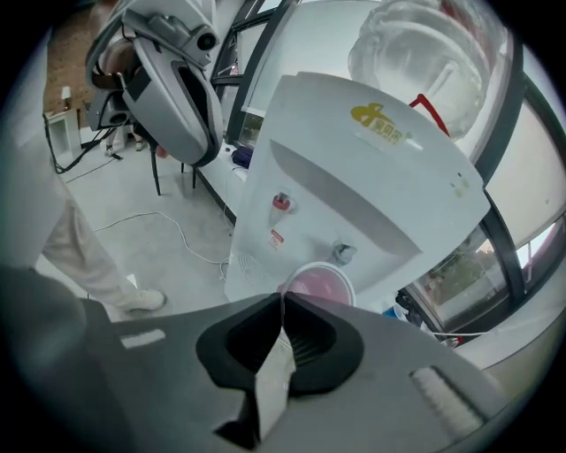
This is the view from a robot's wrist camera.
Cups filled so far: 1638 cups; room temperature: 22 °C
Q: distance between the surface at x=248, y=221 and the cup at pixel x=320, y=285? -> 20.2 centimetres
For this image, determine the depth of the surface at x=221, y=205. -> 103.7 centimetres
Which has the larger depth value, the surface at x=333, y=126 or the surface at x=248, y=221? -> The surface at x=248, y=221
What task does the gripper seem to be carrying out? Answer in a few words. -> Filling a cup with water
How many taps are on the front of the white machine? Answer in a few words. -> Two taps
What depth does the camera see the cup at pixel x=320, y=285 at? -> 12.8 centimetres
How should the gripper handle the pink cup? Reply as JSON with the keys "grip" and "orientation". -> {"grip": "gentle but secure", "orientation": "upright"}
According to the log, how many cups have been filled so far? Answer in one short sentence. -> So far, 1638 cups have been filled.
